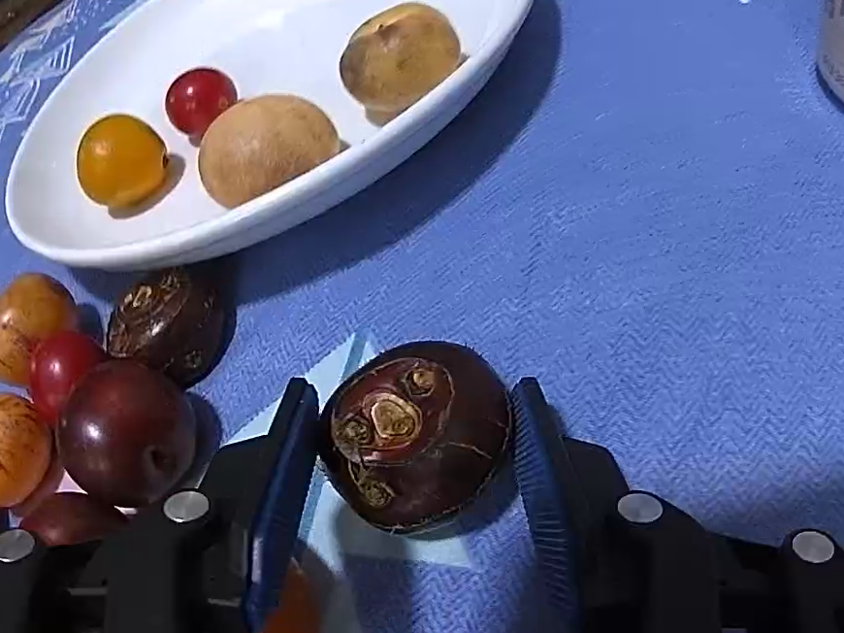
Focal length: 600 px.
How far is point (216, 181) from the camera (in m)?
0.178
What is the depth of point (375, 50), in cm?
18.6
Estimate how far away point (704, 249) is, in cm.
14.9
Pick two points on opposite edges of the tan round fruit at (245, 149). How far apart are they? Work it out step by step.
True span ~ 4.4 cm
Edges: (199, 173), (322, 111)
Span in pixels = sqrt((322 - 199)**2 + (173 - 111)**2) = 138 px
